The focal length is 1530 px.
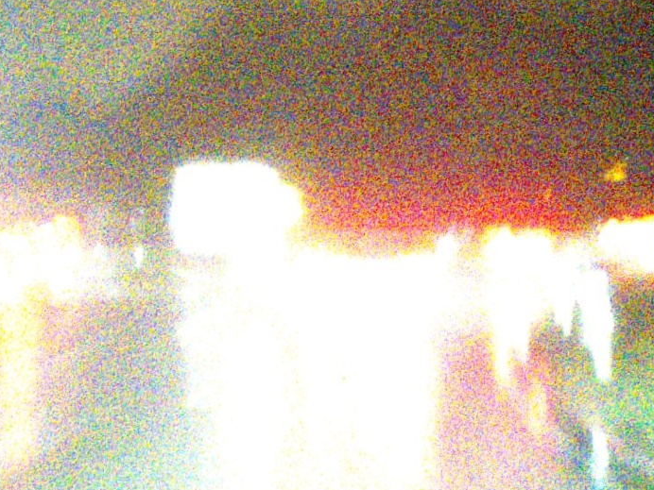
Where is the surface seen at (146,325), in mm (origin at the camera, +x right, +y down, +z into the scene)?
(-4926, 2093, 41655)

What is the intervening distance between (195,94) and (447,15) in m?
33.0

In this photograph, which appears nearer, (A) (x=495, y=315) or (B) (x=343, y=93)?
(B) (x=343, y=93)

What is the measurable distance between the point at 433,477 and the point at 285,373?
106 feet

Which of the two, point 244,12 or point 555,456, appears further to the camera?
point 244,12

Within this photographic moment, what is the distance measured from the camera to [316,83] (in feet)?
138

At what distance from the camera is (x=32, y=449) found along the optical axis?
11125 mm

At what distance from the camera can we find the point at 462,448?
11.4m

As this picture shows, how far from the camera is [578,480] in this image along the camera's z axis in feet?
33.5

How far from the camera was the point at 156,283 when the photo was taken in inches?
1652

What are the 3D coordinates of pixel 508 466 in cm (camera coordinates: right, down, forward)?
(129, 150, 1082)

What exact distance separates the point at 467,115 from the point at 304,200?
31979mm

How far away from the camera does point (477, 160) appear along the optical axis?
232 feet

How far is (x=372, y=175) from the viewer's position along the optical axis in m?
42.1

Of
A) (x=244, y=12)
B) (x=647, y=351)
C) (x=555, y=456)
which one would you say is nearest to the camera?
(x=555, y=456)

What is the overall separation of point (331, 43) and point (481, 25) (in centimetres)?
3220

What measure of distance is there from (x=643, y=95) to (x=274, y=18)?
34.7ft

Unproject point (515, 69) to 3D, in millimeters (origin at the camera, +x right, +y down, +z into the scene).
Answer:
(8498, -7537, 68841)

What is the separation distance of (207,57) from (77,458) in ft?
104

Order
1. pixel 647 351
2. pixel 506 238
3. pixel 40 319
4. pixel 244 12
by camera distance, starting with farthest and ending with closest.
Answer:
pixel 506 238
pixel 244 12
pixel 40 319
pixel 647 351

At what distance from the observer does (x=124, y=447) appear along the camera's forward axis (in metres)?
11.1

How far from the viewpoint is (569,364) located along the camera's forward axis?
18.7 m

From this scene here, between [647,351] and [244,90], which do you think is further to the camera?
[244,90]
